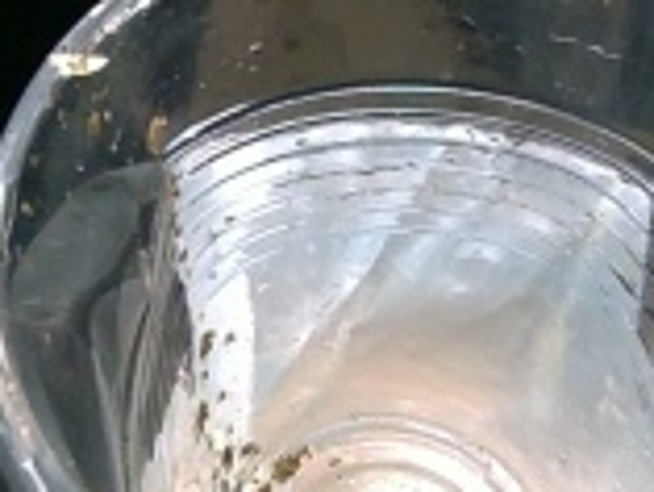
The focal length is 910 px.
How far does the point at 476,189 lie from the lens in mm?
147

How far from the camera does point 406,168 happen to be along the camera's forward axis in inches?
5.71

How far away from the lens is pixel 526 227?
5.79 inches

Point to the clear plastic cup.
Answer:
[464, 293]

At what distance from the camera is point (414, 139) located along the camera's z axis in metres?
0.142

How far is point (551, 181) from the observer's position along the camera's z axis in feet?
0.459

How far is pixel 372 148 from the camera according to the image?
141 mm
